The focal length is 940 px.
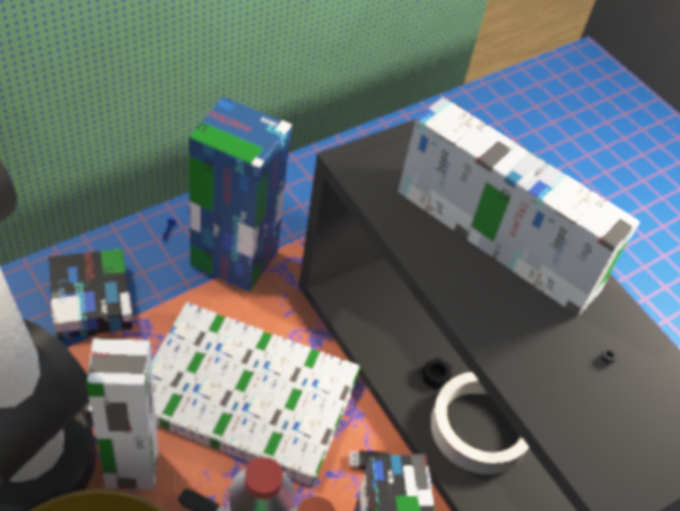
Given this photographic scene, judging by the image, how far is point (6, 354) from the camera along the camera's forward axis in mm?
676

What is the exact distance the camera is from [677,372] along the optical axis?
73.1 cm

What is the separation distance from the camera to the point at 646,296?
1040 mm

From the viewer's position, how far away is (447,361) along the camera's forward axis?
93.3cm

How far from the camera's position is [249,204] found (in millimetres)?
874

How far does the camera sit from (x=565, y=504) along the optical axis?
0.850 m

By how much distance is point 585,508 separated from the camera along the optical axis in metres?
0.653

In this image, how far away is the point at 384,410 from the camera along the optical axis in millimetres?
904

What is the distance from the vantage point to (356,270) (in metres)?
0.992
